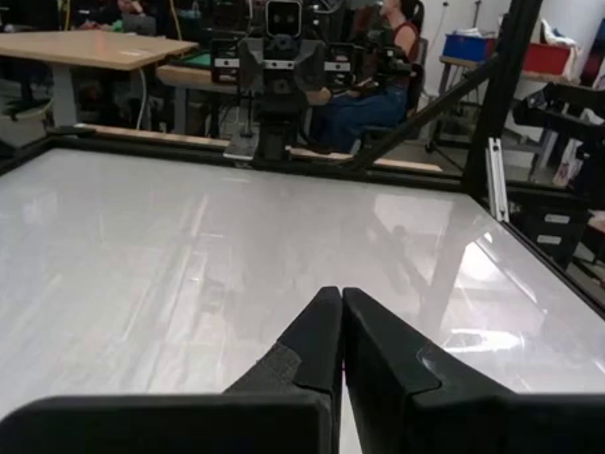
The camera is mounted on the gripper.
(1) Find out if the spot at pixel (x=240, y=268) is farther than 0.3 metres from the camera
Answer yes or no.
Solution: yes
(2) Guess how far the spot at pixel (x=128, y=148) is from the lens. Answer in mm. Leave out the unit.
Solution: 743
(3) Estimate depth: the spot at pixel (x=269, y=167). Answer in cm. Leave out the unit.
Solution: 74.4
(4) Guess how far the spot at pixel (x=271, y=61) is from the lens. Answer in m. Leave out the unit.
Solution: 0.567
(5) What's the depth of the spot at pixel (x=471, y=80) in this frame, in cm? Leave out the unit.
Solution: 70.6
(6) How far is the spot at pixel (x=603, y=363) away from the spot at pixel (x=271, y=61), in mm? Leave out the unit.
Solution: 495
